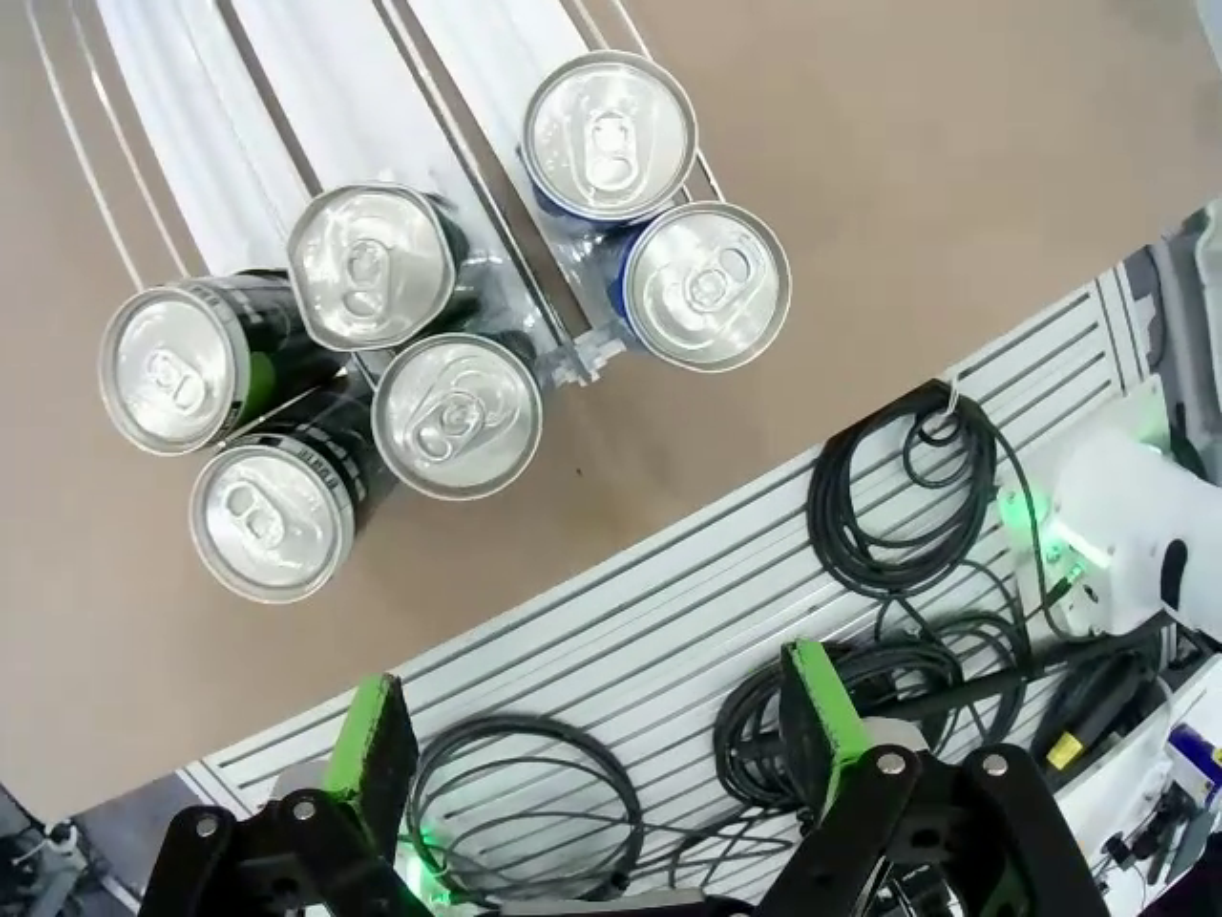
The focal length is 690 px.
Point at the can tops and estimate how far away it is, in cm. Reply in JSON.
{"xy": [457, 411], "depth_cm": 20.2}
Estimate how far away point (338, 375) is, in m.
0.302
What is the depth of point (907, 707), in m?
0.553
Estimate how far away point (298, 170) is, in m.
0.293
